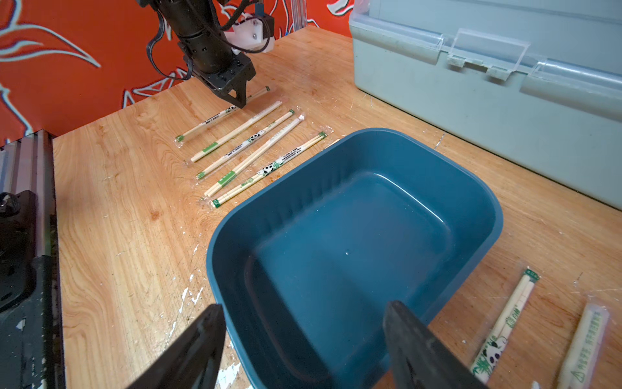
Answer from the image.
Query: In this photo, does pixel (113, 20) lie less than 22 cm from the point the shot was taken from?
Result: no
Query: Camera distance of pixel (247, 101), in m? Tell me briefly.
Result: From the viewpoint of this photo, pixel (247, 101) is 0.462 m away.
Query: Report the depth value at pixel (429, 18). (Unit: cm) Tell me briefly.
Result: Relative to the camera, pixel (429, 18) sits at a depth of 28.0 cm.
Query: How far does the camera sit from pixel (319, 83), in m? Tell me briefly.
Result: Pixel (319, 83) is at a depth of 0.479 m.
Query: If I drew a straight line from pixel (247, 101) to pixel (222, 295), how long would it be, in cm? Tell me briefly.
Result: The distance of pixel (247, 101) from pixel (222, 295) is about 39.2 cm.
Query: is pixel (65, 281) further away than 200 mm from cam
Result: yes
